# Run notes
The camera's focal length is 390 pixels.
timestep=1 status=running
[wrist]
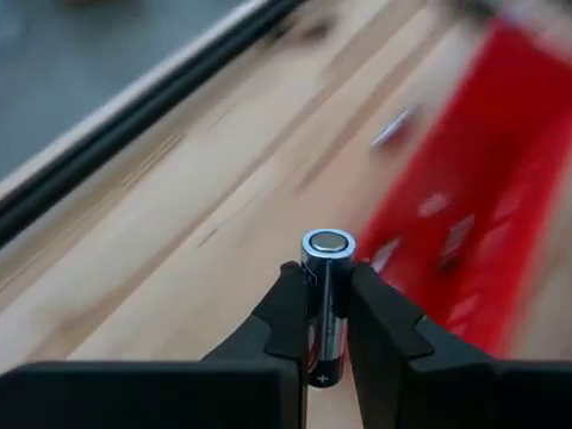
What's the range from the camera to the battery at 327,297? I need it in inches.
roughly 4 in

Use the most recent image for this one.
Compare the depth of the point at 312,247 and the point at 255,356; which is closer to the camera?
the point at 255,356

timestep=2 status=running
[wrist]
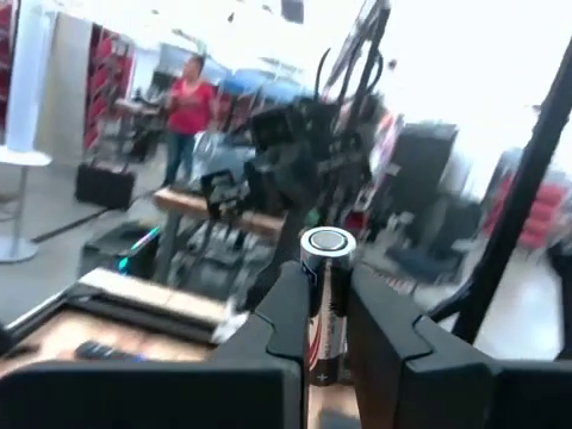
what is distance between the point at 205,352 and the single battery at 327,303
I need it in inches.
roughly 26 in

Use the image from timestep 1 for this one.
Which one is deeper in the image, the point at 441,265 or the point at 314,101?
the point at 314,101

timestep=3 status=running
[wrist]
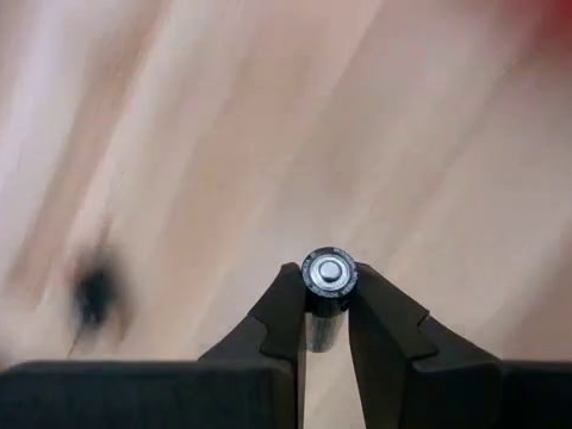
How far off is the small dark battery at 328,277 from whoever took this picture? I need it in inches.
roughly 3 in

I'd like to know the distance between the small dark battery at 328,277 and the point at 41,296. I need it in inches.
roughly 8 in

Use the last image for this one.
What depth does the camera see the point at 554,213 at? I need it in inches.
roughly 8 in

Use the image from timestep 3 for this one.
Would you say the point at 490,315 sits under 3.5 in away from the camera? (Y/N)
N

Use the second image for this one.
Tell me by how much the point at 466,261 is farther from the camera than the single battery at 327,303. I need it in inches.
roughly 123 in

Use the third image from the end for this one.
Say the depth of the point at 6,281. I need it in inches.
roughly 11 in

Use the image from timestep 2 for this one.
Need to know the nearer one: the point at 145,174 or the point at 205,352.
the point at 205,352

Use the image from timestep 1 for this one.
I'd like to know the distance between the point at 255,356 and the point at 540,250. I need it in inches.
roughly 15 in

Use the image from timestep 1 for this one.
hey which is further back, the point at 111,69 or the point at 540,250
the point at 111,69

